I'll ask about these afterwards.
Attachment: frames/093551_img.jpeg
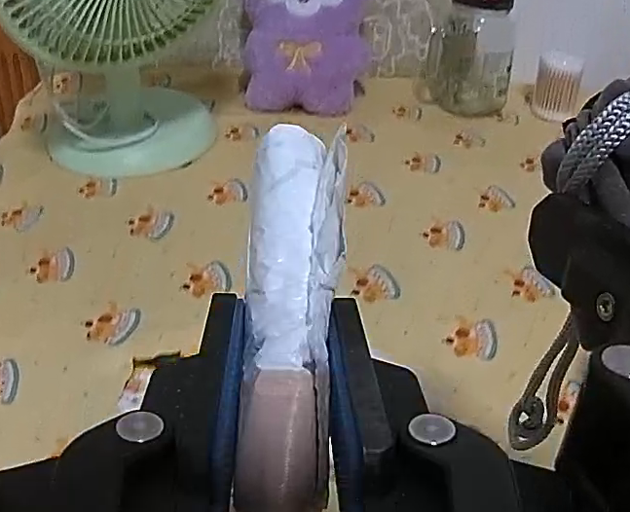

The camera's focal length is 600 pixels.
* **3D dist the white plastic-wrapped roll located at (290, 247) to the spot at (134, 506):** 64 mm
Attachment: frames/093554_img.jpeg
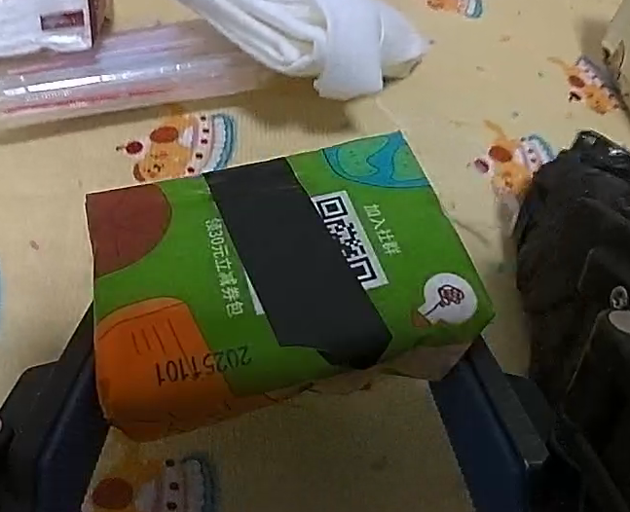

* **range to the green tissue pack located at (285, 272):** 106 mm
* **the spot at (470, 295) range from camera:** 105 mm
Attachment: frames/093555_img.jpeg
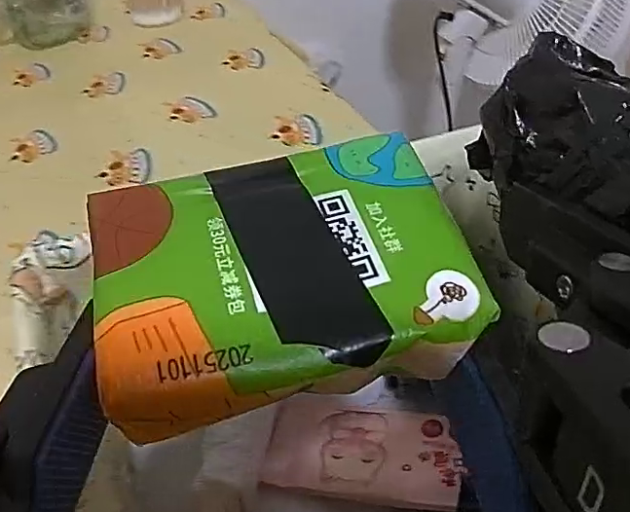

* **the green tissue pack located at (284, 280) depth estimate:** 105 mm
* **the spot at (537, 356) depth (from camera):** 72 mm
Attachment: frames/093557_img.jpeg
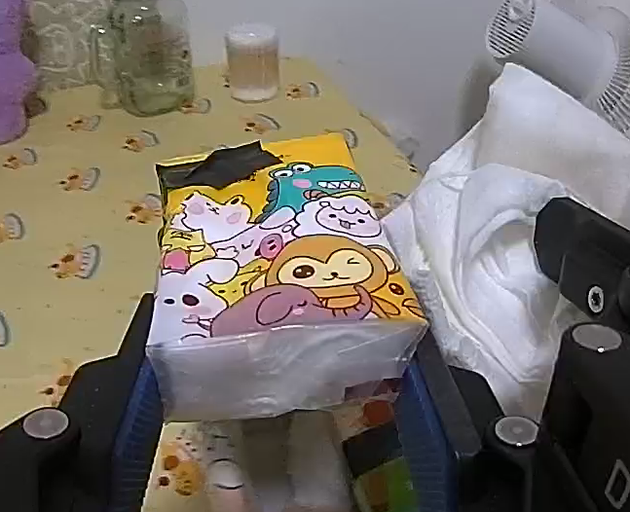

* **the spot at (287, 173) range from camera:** 137 mm
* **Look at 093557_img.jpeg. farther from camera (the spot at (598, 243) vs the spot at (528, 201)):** The spot at (528, 201)
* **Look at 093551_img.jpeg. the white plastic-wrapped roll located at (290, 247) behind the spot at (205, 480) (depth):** 46 mm
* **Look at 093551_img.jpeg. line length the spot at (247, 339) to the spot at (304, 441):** 24 mm
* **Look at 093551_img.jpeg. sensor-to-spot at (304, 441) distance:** 97 mm
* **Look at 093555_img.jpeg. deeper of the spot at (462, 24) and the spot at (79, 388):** The spot at (462, 24)
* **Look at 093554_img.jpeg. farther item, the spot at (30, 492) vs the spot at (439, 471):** The spot at (439, 471)
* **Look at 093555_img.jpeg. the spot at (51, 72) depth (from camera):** 461 mm
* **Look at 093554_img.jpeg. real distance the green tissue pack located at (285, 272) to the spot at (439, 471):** 70 mm
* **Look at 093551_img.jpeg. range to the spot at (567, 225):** 121 mm
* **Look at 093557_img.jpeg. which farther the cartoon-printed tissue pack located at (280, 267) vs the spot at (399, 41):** The spot at (399, 41)
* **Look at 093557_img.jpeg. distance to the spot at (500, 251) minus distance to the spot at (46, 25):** -465 mm
